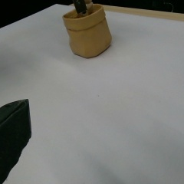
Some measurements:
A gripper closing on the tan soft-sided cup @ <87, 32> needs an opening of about 75 mm.
